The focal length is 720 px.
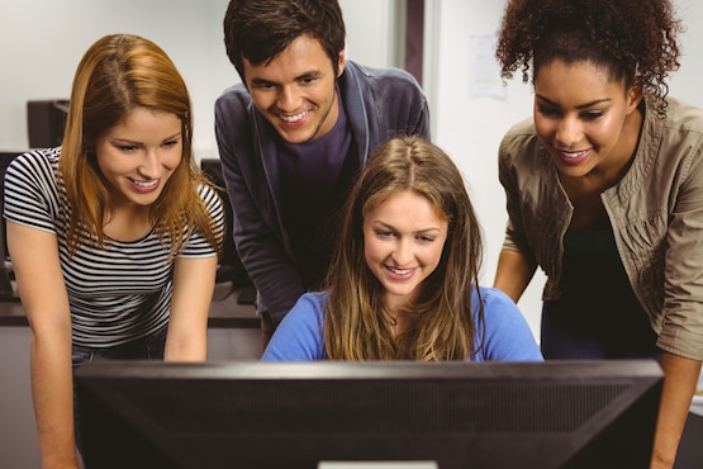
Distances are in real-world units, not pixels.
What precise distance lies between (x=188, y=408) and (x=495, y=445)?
26 cm

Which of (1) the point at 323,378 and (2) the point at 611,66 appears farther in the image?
(2) the point at 611,66

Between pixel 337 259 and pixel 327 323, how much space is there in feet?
0.41

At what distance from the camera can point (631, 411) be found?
0.61 meters

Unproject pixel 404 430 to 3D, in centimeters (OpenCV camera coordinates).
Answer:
(4, 16, 59)

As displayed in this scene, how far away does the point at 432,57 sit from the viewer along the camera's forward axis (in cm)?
350

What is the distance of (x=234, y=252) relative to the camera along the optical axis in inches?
87.2

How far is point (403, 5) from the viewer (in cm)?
370

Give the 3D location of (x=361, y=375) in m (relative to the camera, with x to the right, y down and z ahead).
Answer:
(0.01, 0.11, 0.58)

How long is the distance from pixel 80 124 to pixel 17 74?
3270 mm

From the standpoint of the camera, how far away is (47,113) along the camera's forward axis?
3590 mm

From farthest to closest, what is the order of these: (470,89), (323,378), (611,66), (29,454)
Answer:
1. (470,89)
2. (29,454)
3. (611,66)
4. (323,378)

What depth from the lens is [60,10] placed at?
13.1 feet

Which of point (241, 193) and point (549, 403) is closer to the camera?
point (549, 403)

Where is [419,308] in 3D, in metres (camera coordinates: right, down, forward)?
(0.12, 0.13, 1.26)

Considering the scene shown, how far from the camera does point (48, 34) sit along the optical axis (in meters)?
4.00

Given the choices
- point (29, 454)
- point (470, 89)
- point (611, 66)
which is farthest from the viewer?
point (470, 89)

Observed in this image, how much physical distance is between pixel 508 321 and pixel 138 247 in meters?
0.66

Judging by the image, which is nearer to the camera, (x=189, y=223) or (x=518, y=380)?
(x=518, y=380)

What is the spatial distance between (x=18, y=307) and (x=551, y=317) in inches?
56.8

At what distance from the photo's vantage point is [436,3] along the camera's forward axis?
11.3 ft

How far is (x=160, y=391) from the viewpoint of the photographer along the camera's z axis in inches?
23.4

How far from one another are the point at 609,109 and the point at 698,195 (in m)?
0.25
